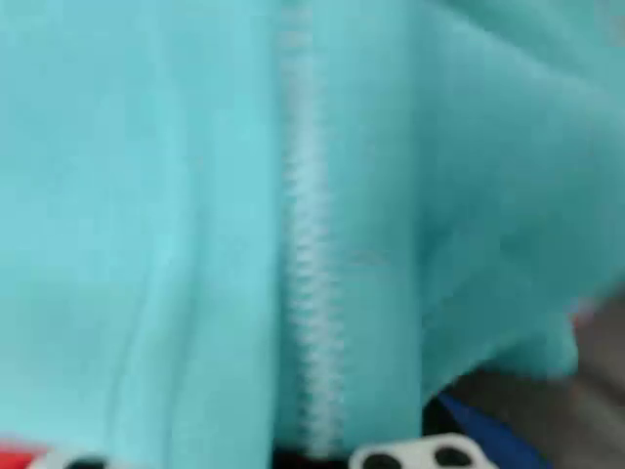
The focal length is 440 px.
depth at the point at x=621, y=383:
136 millimeters
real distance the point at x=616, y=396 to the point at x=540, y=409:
23 millimeters
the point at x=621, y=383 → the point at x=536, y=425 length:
29 millimeters
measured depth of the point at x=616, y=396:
137 millimeters
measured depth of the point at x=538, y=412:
146 millimeters
